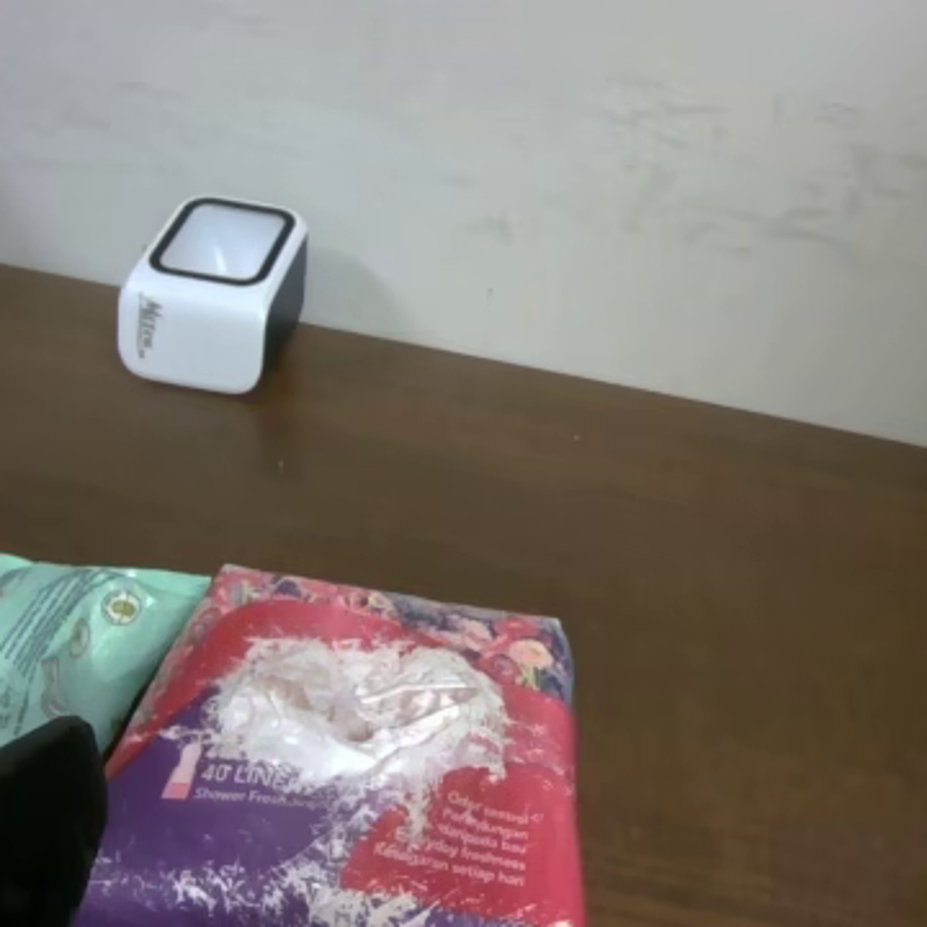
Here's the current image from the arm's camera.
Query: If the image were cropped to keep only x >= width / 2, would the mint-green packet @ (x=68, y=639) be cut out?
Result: yes
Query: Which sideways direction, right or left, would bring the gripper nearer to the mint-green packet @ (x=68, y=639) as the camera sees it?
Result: left
